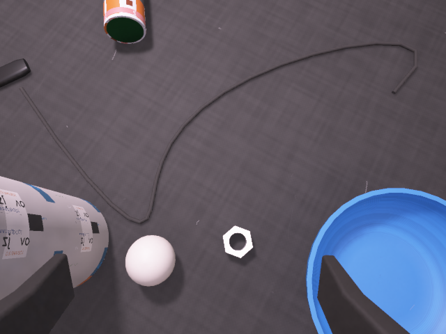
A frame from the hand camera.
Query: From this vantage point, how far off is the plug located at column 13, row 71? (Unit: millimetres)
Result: The camera is separated from the plug located at column 13, row 71 by 242 millimetres.
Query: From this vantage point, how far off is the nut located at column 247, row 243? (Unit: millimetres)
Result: The camera is separated from the nut located at column 247, row 243 by 203 millimetres.
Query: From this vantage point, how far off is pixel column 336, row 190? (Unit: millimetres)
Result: The camera is separated from pixel column 336, row 190 by 222 millimetres.
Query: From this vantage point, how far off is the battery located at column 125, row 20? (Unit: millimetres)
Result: The camera is separated from the battery located at column 125, row 20 by 228 millimetres.
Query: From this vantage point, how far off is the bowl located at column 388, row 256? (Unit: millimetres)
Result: The camera is separated from the bowl located at column 388, row 256 by 206 millimetres.
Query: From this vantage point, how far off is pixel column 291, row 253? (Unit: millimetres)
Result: The camera is separated from pixel column 291, row 253 by 211 millimetres.
